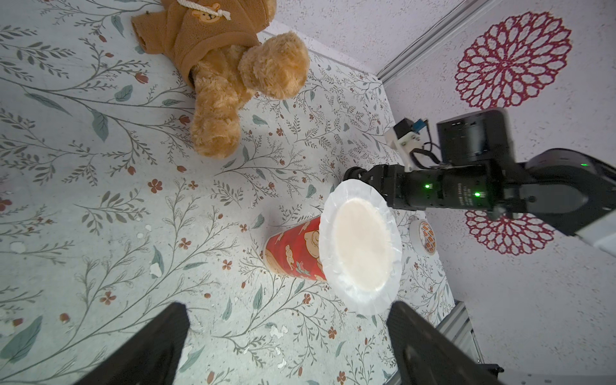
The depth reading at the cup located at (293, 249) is 26.0cm.
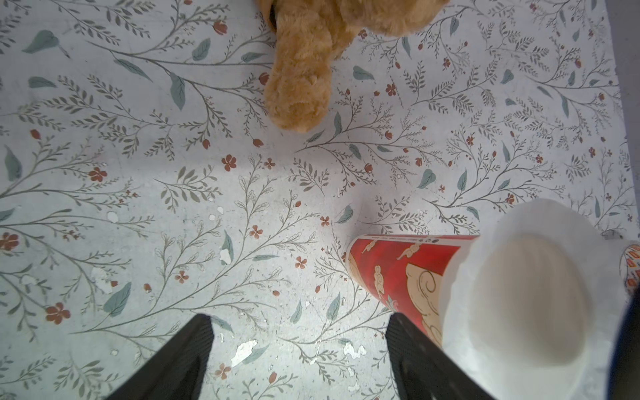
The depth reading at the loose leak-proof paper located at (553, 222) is 11.5cm.
